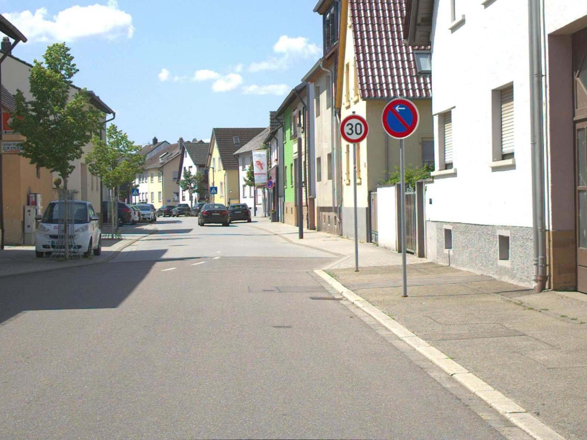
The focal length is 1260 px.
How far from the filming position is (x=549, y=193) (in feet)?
59.4

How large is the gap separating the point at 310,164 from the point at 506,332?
59697mm

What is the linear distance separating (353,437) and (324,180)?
55.9 m

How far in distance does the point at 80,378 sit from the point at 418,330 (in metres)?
5.11

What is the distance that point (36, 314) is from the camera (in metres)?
17.3

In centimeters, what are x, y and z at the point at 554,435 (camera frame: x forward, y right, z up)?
(811, 167, -138)

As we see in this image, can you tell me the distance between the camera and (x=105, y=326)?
15370 mm

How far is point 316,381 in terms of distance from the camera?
1064 centimetres

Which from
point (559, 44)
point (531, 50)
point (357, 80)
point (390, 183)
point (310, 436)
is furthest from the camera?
point (357, 80)

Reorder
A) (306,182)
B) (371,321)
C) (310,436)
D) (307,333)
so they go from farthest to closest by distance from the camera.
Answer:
1. (306,182)
2. (371,321)
3. (307,333)
4. (310,436)

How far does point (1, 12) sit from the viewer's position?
3501 cm

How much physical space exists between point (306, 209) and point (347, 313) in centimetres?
5683

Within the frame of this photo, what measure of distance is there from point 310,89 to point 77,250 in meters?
32.8

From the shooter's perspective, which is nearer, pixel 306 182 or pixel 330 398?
pixel 330 398

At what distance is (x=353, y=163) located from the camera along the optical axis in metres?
49.1

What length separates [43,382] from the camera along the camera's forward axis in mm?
10377

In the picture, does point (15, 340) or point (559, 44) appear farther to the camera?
point (559, 44)

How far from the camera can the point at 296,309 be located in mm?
17844

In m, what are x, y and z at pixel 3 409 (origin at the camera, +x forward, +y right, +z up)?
(9.22, -2.13, -1.38)

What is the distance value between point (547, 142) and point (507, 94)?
3441 millimetres

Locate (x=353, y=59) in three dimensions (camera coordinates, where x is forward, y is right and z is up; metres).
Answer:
(48.15, 2.30, 6.09)

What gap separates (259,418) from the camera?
8854mm

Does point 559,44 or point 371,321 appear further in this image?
point 559,44
